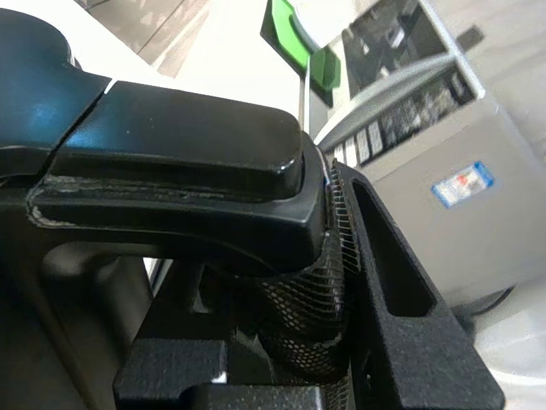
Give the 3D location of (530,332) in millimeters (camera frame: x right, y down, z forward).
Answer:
(392, 194, 672)

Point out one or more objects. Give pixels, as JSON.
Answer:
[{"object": "kettle handle", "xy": [172, 148]}]

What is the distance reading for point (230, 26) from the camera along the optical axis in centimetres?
79.8

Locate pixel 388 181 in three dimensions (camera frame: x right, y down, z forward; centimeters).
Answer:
(14.8, -3.0, 55.6)

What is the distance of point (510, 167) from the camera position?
528 mm

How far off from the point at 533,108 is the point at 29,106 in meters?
1.05

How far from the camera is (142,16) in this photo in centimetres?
162.3

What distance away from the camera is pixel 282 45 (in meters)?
0.94

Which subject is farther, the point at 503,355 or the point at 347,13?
the point at 347,13

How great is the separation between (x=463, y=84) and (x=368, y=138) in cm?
13.2

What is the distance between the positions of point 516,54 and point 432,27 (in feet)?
1.83

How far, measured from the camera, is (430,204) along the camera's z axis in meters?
0.58

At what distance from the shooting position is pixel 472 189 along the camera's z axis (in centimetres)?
55.7

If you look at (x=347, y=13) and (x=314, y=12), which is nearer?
(x=314, y=12)

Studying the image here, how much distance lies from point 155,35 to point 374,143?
1387 mm

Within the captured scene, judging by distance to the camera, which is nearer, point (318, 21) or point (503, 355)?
point (503, 355)

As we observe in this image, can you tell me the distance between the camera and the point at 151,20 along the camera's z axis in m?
1.63

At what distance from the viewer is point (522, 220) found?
0.59 metres
